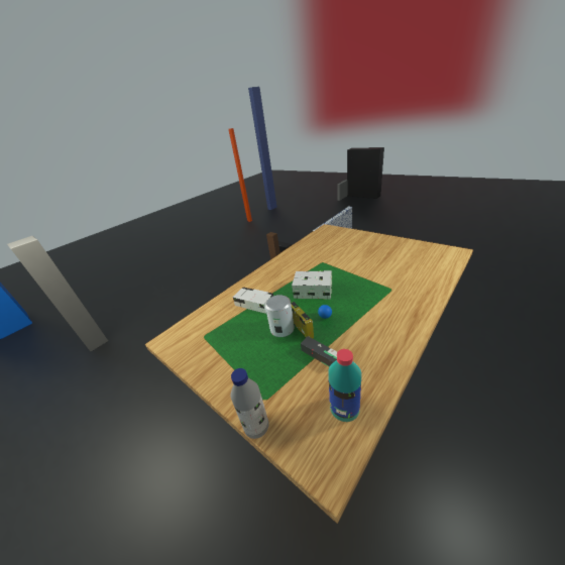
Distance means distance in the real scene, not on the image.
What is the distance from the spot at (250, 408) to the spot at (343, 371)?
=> approx. 19.0 cm
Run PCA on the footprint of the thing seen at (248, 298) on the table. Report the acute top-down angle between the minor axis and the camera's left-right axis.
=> approx. 57°
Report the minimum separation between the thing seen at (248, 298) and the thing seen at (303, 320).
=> approx. 9.8 cm
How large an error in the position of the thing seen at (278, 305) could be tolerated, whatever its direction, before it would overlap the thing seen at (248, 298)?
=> approx. 6.6 cm
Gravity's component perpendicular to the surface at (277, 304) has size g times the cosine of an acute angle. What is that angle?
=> approx. 2°
